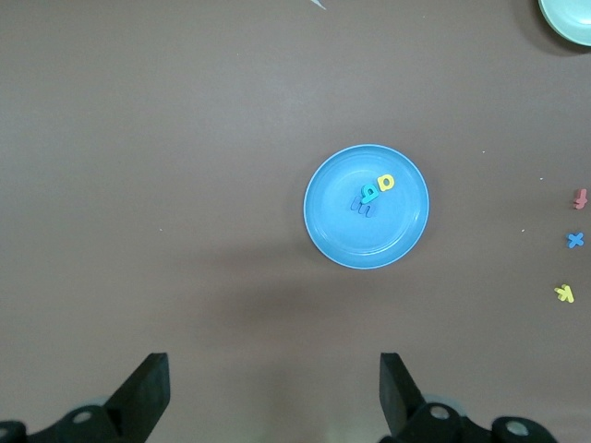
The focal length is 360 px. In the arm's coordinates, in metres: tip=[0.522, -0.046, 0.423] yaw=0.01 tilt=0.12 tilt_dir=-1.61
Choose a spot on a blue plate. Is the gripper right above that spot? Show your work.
Blue plate: pixel (355, 240)
Spot straight below the gripper: (293, 209)
Error right in the image ≈ 0.101 m
Error up in the image ≈ -0.051 m
Image right, in the arm's axes = (cos(yaw), sin(yaw)) = (cos(0.01), sin(0.01)) = (1.000, 0.010)
Image up, in the arm's axes = (-sin(yaw), cos(yaw)) = (-0.010, 1.000)
Move = error right × image right + error up × image up = 0.101 × (1.000, 0.010) + (-0.051) × (-0.010, 1.000) = (0.102, -0.050) m
Target = tip + move = (0.522, -0.046) + (0.102, -0.050) = (0.624, -0.096) m
Length of the move = √(0.102² + (-0.050)²) = 0.114 m
Lined up (within 0.02 m)? 0.114 ≥ 0.02, so no
